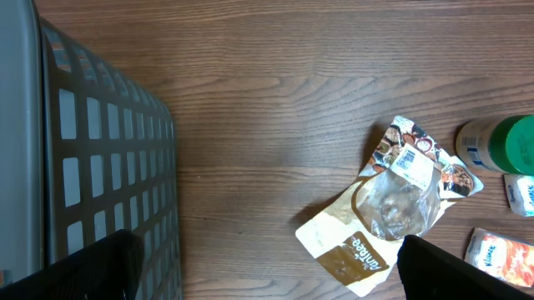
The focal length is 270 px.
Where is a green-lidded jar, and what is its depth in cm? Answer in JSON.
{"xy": [496, 137], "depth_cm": 29.3}
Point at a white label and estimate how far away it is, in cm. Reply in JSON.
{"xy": [412, 166], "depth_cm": 32.1}
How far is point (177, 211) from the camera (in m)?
0.351
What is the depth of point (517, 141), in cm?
28.0
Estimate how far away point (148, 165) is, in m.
0.252
